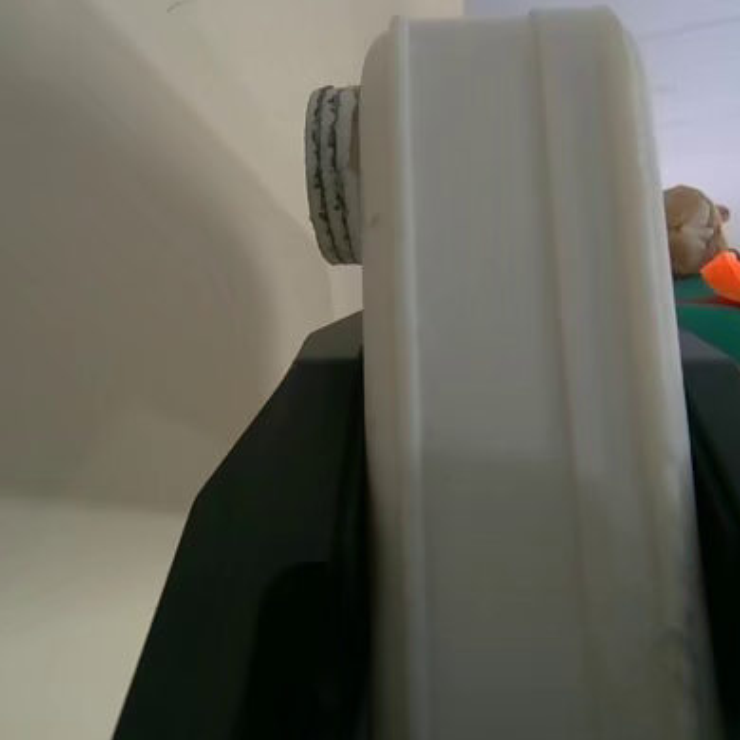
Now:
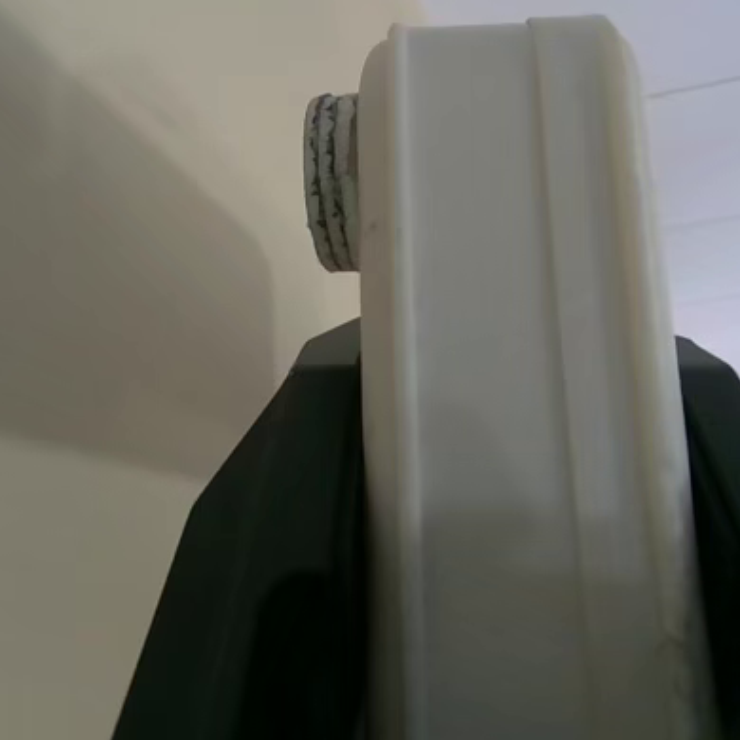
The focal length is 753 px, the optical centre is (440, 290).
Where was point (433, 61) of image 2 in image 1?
moved
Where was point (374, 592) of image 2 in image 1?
on the gripper
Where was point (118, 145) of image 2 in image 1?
out of view
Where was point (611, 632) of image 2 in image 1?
moved
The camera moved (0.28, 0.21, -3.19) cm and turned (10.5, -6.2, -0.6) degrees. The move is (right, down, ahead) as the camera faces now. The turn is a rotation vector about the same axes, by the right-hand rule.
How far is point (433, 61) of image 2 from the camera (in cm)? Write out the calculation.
In image 1: it moved, so can't triangulate
Depth ≈ 7.5 cm
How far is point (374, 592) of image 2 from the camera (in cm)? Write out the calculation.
In image 1: it moves with the camera, so can't triangulate
Depth ≈ 6.1 cm
